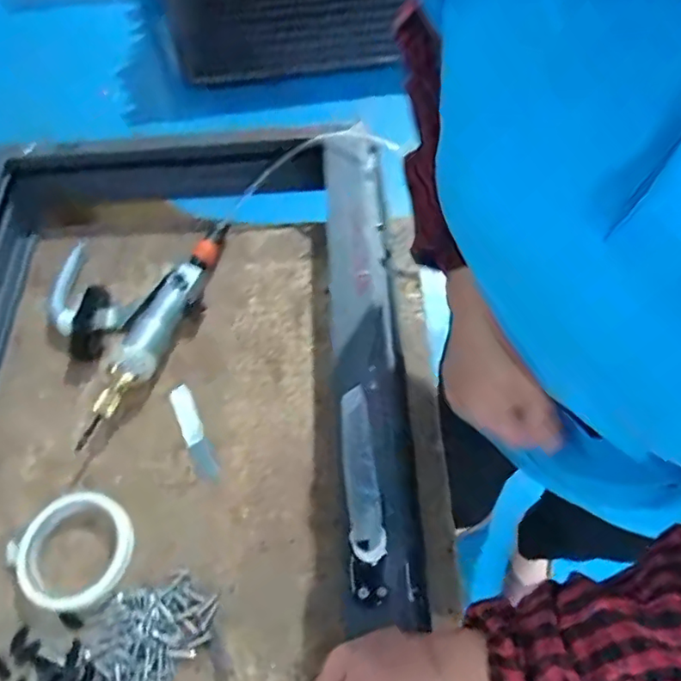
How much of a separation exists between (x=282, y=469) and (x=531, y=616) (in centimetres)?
25.9

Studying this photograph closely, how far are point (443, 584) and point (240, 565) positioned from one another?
0.175 m

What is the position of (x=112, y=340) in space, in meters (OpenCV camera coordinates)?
(-0.247, 0.000, 0.604)

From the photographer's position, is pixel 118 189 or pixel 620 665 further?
pixel 118 189

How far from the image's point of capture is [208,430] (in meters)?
0.547

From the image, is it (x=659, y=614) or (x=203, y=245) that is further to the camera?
(x=203, y=245)

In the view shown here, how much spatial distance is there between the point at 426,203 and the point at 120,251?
0.411 m

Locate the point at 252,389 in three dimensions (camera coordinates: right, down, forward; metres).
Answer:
(-0.091, 0.050, 0.573)

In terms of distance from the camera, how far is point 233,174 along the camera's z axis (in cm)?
70.5

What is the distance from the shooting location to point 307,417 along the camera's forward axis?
551mm

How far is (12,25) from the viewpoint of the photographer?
977mm

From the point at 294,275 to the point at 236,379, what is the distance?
0.142 metres

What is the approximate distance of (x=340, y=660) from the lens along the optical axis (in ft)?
1.195

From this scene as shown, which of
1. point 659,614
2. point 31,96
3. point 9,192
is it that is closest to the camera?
point 659,614

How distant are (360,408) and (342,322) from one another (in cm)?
12.3

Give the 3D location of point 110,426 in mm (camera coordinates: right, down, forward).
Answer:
(-230, 86, 557)

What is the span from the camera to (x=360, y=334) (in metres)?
0.527

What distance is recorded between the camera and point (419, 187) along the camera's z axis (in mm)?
434

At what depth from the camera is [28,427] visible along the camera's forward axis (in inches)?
22.59

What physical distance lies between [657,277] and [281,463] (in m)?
0.377

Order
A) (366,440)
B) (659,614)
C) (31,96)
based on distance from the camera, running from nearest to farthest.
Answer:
(659,614) < (366,440) < (31,96)

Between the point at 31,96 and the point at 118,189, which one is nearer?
the point at 118,189

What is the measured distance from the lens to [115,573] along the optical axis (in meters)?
0.480
